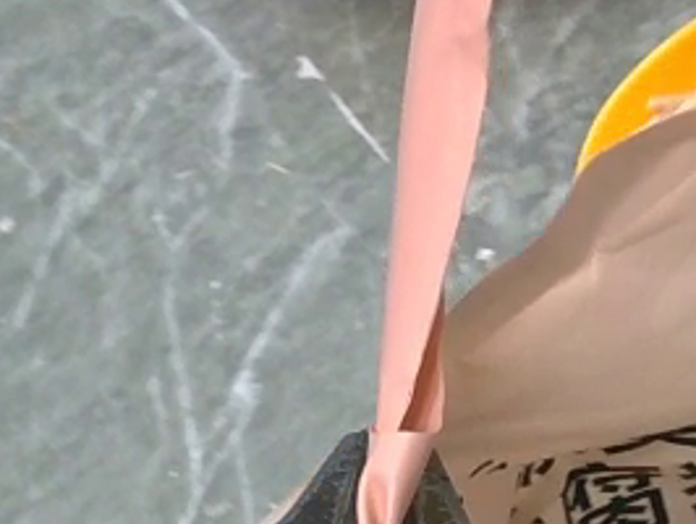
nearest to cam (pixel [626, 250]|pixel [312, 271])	Pixel [626, 250]
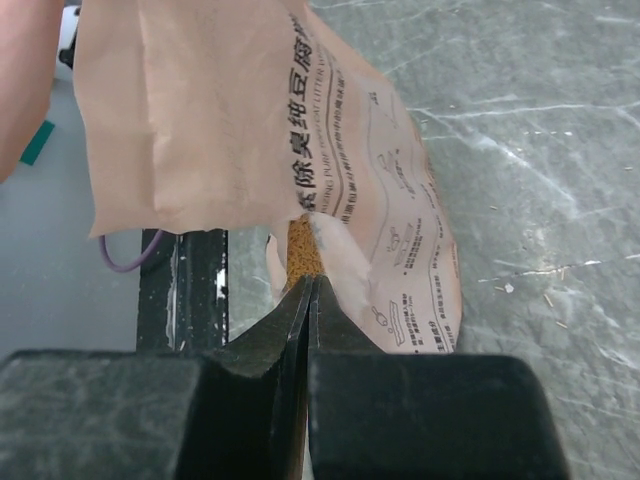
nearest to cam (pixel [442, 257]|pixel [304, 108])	Pixel [304, 108]
